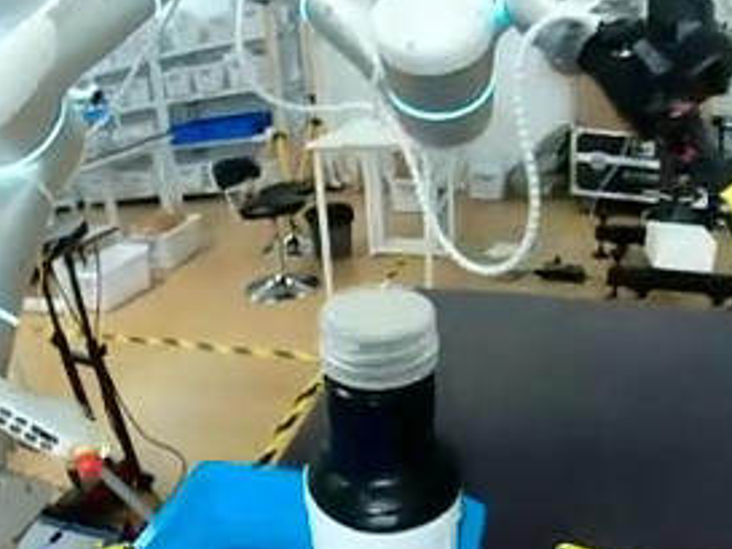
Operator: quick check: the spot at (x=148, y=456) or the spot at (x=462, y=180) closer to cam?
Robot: The spot at (x=148, y=456).
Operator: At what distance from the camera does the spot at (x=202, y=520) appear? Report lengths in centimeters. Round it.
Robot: Around 30 centimetres.
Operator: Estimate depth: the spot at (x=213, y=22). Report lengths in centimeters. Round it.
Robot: Around 403 centimetres.
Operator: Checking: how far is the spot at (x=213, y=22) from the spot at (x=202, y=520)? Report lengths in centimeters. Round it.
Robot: Around 443 centimetres.
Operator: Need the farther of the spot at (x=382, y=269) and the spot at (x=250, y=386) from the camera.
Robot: The spot at (x=382, y=269).
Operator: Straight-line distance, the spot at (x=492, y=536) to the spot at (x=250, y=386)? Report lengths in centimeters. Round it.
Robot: Around 170 centimetres.
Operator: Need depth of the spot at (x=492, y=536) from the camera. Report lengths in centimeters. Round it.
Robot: Around 33 centimetres.
